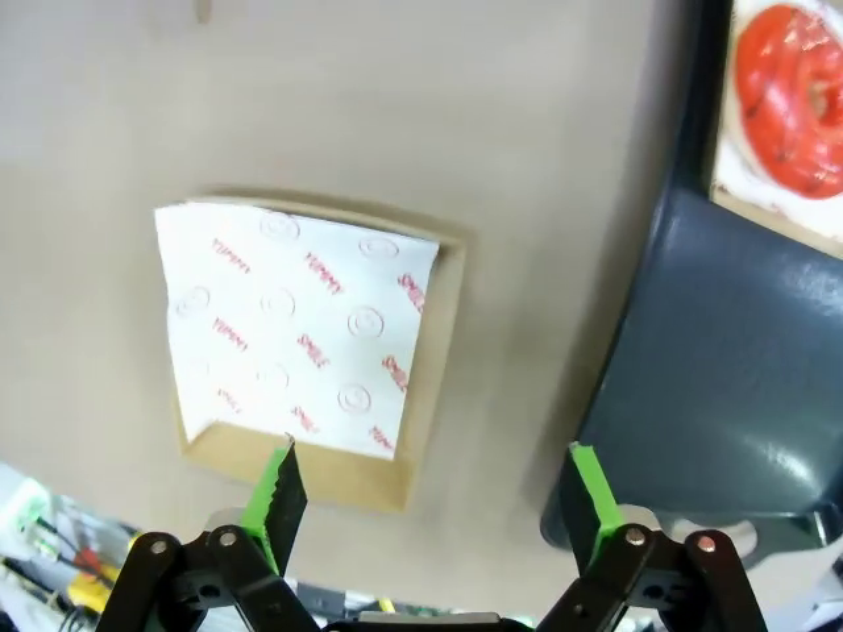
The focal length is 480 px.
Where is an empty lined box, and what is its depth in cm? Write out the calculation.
Location: (441, 342)
Edge pixels: (166, 322), (445, 368)
Size in the image = √((445 - 166)² + (368 - 322)²) = 283 px
Actual size ≈ 14.1 cm
Distance = focal length × actual size / size in the image = 480 × 14.1 / 283 = 23.9 cm
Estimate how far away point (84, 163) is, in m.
0.210
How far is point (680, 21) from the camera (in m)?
0.173
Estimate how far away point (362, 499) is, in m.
0.250
